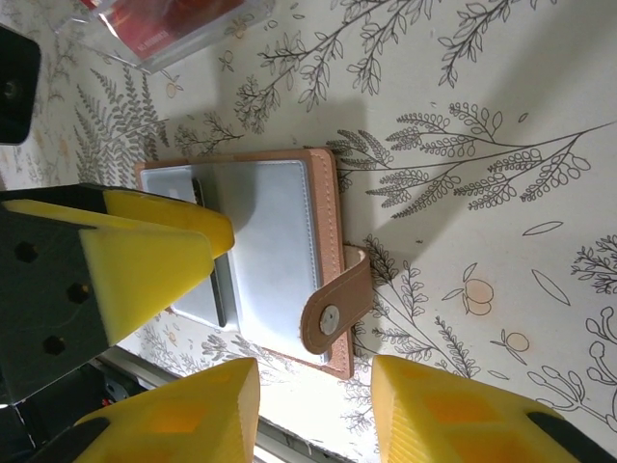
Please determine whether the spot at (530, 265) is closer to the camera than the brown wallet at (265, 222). Yes
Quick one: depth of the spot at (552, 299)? 11.5 cm
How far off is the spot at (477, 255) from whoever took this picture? 12.6 cm
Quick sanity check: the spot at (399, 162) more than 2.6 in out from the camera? Yes
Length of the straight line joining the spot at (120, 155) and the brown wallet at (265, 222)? 15.3 cm
